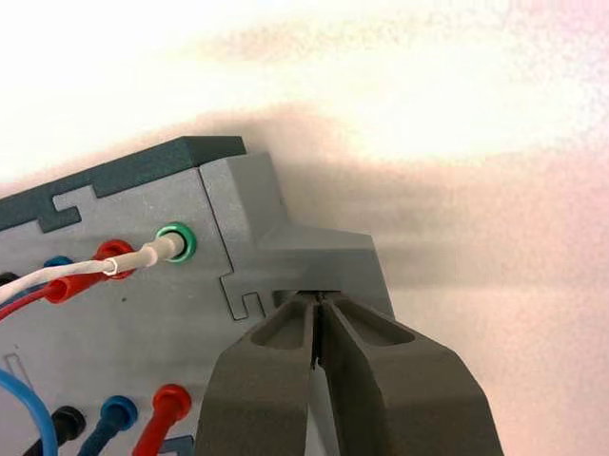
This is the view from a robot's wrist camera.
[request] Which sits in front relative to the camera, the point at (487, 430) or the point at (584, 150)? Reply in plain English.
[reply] The point at (487, 430) is closer to the camera.
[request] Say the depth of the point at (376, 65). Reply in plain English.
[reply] Close to 0.193 m.
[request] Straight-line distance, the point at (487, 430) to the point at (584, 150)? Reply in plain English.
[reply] I get 0.174 m.
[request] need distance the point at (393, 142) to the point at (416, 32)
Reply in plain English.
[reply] roughly 0.051 m
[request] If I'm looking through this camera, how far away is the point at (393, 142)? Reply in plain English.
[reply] Roughly 0.200 m.
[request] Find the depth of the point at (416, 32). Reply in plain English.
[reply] That's 0.188 m.
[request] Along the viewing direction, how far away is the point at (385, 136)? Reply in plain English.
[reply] About 0.200 m.
